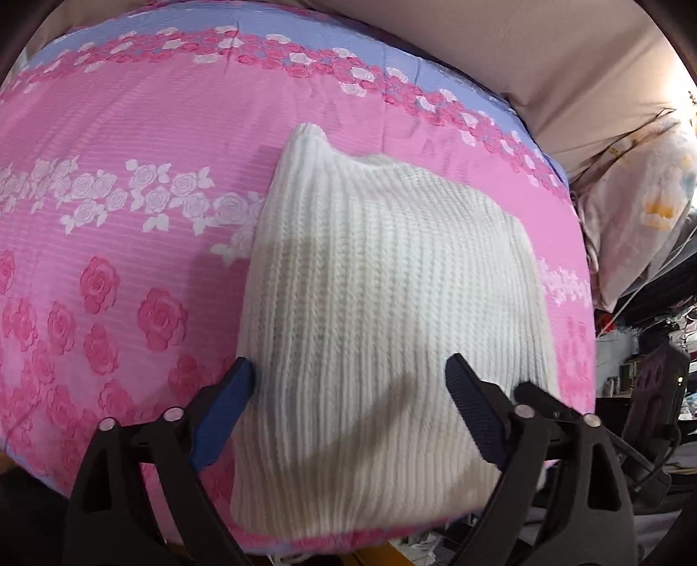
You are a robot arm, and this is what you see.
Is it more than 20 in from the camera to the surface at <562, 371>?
No
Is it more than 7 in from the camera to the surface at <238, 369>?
No
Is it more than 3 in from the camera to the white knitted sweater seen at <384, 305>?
Yes
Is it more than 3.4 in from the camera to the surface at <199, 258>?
Yes
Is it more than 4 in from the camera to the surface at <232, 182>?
Yes
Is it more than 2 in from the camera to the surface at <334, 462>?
Yes
